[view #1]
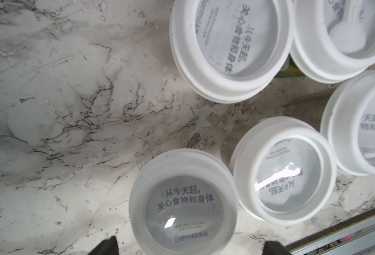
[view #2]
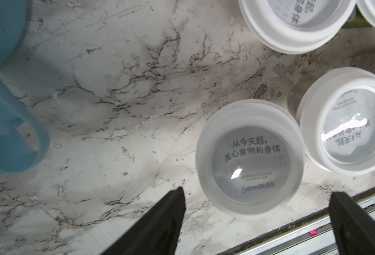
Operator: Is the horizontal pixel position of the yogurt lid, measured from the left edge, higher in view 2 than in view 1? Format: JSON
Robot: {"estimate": "yes"}
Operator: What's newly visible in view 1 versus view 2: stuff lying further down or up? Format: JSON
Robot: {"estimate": "up"}
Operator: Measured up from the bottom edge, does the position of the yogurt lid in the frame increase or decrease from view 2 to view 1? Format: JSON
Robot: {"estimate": "decrease"}
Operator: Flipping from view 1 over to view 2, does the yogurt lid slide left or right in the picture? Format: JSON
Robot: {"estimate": "right"}
